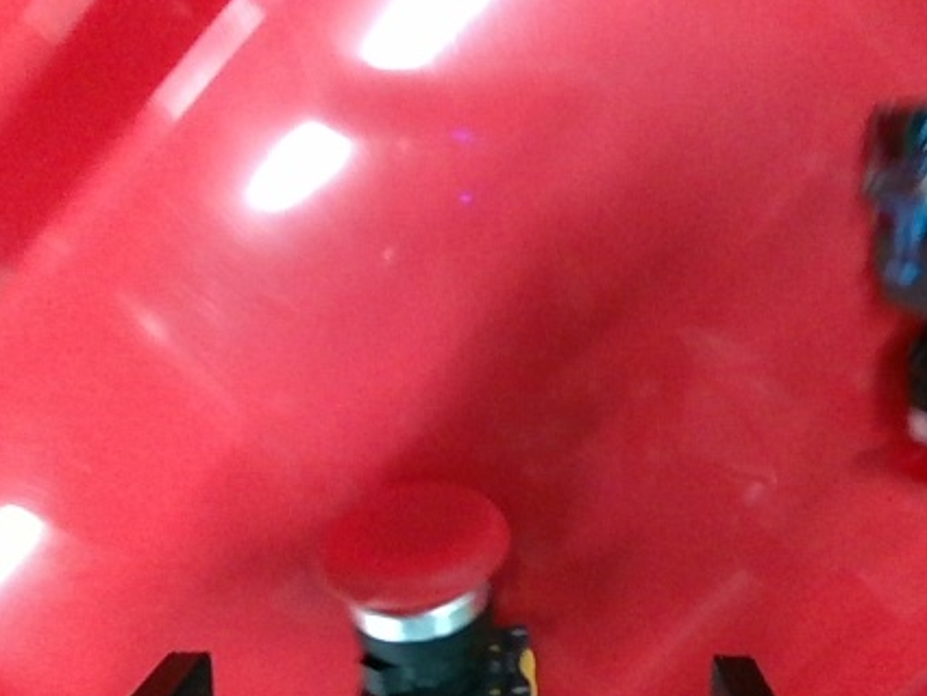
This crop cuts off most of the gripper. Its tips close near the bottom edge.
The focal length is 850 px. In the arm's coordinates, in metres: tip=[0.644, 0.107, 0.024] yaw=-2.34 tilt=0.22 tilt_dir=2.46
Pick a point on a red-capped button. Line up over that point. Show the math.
Red-capped button: pixel (416, 547)
Where the gripper would land: (466, 653)
Error right in the picture ≈ -0.009 m
Error up in the picture ≈ 0.019 m
Picture right, in the arm's axes = (cos(yaw), sin(yaw)) = (cos(-2.34), sin(-2.34)) = (-0.696, -0.718)
Picture up, in the arm's axes = (-sin(yaw), cos(yaw)) = (0.718, -0.696)
Move = error right × picture right + error up × picture up = -0.009 × (-0.696, -0.718) + 0.019 × (0.718, -0.696) = (0.020, -0.007) m
New position = tip + move = (0.644, 0.107) + (0.020, -0.007) = (0.664, 0.100) m
Length of the move = √(0.020² + (-0.007)²) = 0.021 m
Lined up to begin with (within 0.02 m)? 0.021 ≥ 0.02, so no
